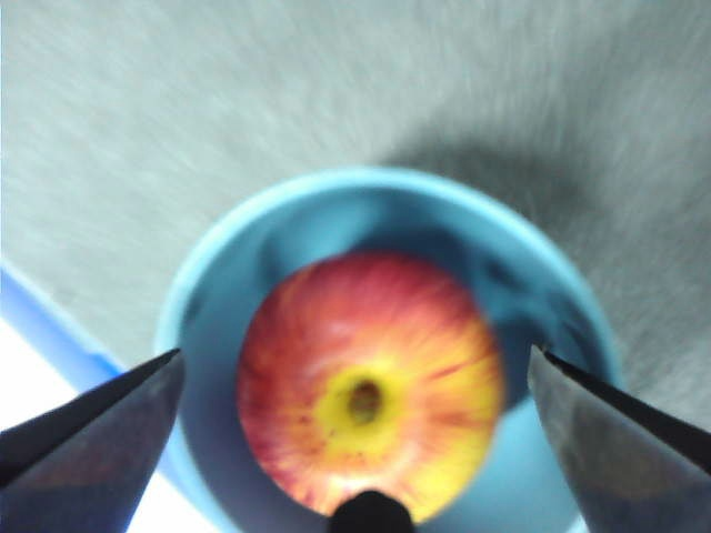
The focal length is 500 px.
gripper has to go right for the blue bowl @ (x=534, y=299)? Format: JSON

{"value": true}

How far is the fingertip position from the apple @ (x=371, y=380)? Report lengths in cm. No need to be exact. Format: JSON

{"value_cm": 1}

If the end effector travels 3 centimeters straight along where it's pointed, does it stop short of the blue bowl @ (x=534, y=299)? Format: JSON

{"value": false}

